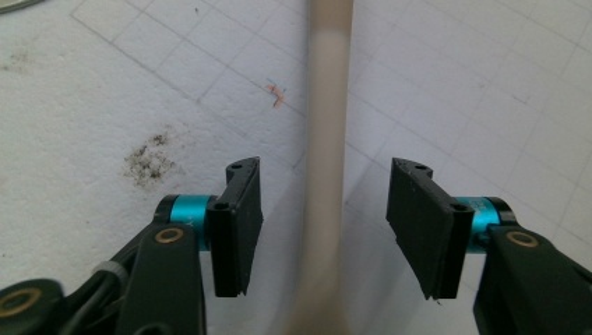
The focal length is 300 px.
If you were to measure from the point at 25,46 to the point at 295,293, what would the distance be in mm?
149

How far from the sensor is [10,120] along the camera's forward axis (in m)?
0.119

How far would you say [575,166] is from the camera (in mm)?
121

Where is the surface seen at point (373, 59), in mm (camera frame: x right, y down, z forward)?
(33, -46, 130)

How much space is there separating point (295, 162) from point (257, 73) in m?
0.042

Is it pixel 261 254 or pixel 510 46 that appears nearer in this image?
pixel 261 254

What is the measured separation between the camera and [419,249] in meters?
0.077

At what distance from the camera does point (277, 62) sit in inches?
5.05

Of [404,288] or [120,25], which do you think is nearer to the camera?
[404,288]

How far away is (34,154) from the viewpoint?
0.116 meters

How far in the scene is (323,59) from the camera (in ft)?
0.412

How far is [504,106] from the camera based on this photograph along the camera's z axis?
0.126 meters

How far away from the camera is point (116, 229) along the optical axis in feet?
0.362

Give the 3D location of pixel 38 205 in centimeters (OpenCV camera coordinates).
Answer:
(-9.6, 1.4, 11.1)

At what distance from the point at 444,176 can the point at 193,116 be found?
0.102 metres

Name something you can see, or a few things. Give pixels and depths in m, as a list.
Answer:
- handle [326, 161]: 0.111 m

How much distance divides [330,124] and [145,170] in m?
0.073
